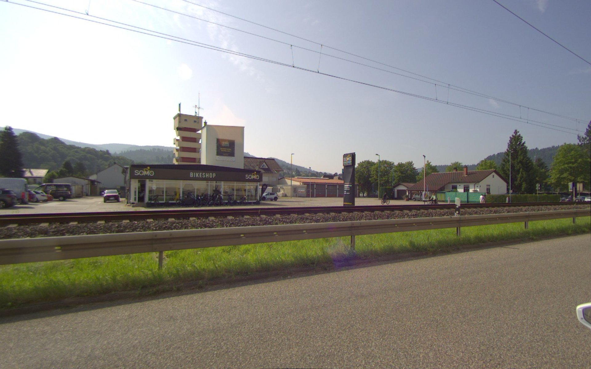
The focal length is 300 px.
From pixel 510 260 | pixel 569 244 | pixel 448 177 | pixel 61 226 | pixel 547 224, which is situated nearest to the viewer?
pixel 510 260

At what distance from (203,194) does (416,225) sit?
29080mm

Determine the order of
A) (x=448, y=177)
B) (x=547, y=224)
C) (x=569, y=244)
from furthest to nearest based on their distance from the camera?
1. (x=448, y=177)
2. (x=547, y=224)
3. (x=569, y=244)

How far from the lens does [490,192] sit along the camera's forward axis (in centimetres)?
4849

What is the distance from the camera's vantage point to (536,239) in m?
9.27

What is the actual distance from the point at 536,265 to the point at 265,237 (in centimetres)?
546

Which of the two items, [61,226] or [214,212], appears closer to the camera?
[61,226]

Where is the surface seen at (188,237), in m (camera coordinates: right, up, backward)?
(-1.82, -0.82, -5.06)

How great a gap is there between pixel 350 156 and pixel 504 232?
24166 millimetres

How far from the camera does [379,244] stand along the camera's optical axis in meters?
7.11

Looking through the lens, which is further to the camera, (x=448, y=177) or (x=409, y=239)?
(x=448, y=177)

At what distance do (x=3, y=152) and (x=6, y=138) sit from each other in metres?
4.61

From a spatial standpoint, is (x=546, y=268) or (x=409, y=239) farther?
(x=409, y=239)

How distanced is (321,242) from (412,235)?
2.80m

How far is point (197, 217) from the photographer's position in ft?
31.4

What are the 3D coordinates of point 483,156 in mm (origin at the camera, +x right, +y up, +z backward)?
(46917, 7188, -76409)

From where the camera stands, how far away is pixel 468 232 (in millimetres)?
9121

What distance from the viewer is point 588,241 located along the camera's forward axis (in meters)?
9.11

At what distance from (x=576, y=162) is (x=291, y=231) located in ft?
253

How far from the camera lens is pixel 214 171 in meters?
34.8

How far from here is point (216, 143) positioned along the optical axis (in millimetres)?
60981

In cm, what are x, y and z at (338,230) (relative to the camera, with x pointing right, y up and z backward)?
(88, -91, -659)

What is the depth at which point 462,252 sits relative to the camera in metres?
7.28
